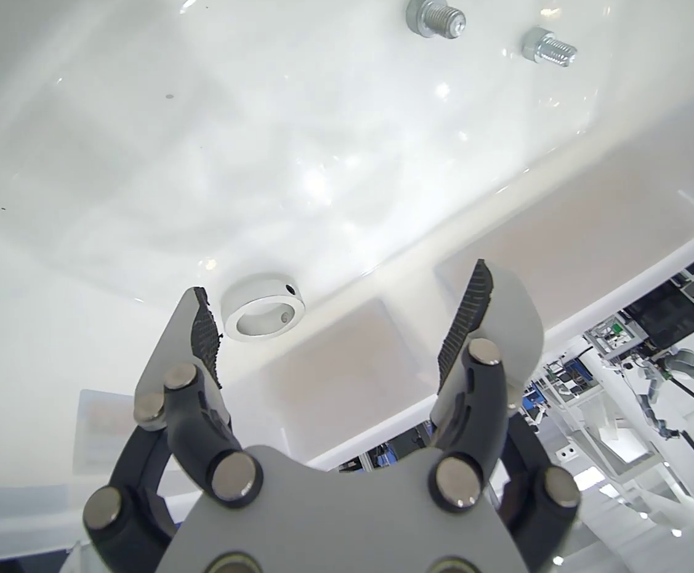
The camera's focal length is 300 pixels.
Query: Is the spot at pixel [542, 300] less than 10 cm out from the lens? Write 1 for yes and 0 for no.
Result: 0
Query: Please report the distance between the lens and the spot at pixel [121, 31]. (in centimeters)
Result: About 7.5 cm.
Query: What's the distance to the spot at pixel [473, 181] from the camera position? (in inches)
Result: About 7.1 in.
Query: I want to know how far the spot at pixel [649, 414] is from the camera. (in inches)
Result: About 142.5 in.
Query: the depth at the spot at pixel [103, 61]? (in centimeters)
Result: About 7.8 cm.
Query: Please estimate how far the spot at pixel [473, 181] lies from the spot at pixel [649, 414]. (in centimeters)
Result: About 549.5 cm.
